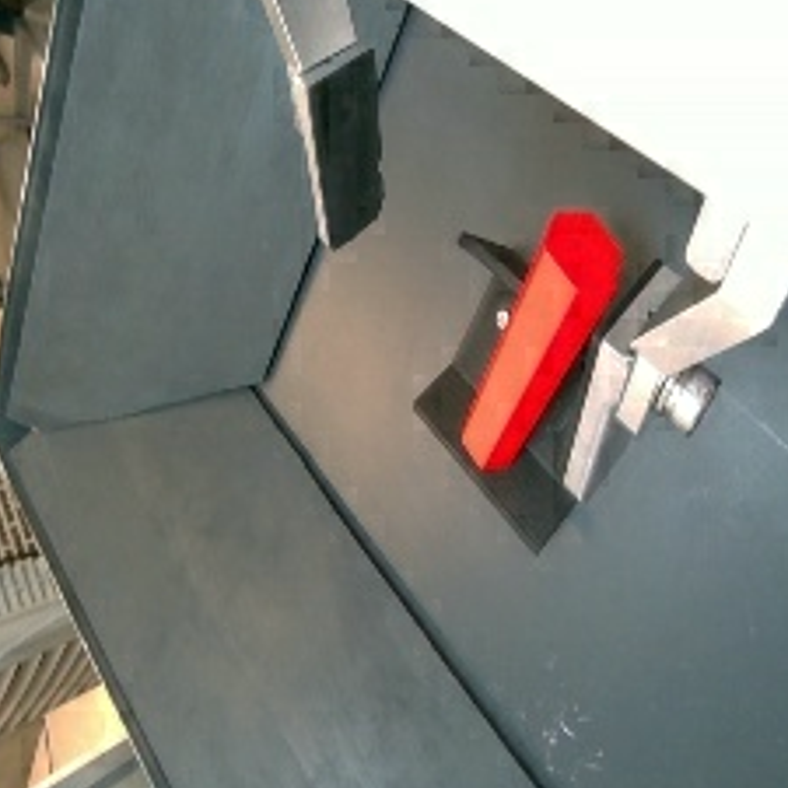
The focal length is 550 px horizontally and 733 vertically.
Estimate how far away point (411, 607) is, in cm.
46.2
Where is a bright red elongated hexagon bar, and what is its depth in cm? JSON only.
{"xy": [569, 285], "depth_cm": 25.0}
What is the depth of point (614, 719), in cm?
38.1
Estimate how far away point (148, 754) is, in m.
0.423
